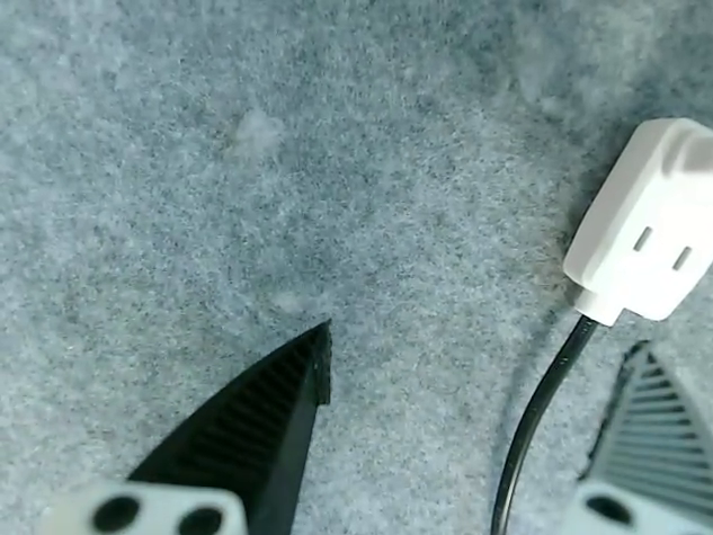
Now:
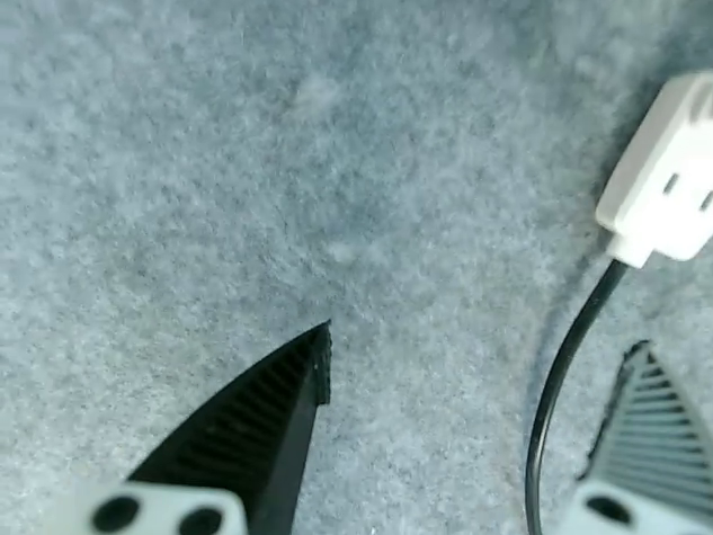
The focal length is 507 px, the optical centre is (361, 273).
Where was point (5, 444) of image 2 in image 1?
out of view
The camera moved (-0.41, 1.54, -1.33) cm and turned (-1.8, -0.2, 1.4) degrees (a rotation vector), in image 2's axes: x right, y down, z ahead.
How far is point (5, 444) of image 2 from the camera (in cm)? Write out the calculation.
In image 1: out of view, so can't triangulate
Depth by eye ~ 22.8 cm
